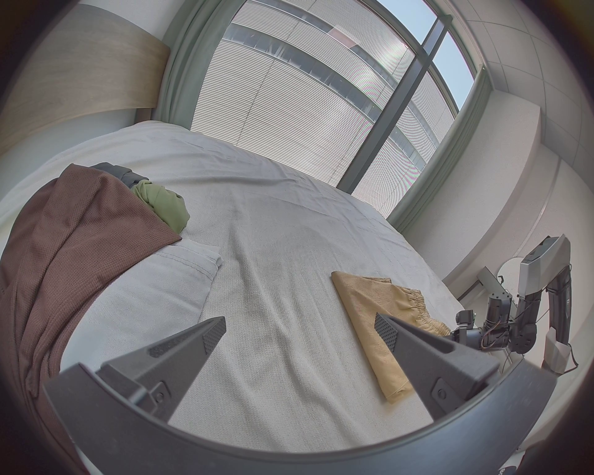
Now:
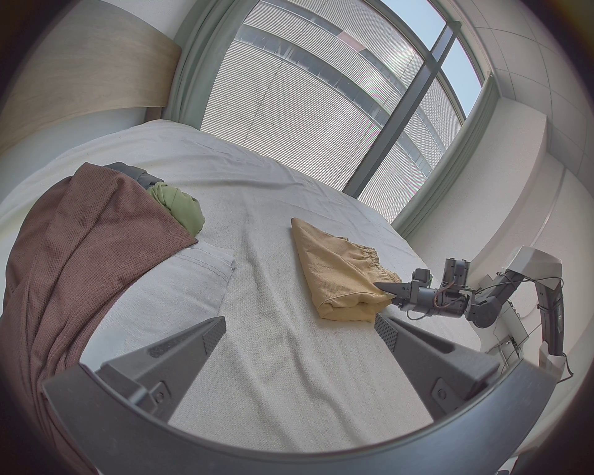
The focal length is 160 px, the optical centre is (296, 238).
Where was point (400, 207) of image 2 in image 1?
[395, 201]
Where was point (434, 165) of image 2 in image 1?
[428, 159]
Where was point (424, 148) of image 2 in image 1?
[418, 143]
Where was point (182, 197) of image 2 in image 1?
[166, 194]
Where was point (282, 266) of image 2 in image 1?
[272, 262]
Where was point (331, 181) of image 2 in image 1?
[325, 177]
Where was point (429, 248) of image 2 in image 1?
[426, 242]
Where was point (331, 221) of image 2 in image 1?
[324, 217]
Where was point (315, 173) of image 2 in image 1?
[308, 169]
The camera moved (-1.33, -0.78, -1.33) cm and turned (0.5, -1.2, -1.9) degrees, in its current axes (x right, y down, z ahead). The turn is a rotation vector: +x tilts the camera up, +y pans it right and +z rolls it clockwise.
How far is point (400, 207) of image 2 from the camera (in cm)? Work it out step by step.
In image 1: (395, 201)
Lens distortion: too large to triangulate
Estimated depth ≈ 160.6 cm
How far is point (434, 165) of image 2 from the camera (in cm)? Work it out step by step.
In image 1: (428, 159)
Lens distortion: too large to triangulate
Estimated depth ≈ 133.1 cm
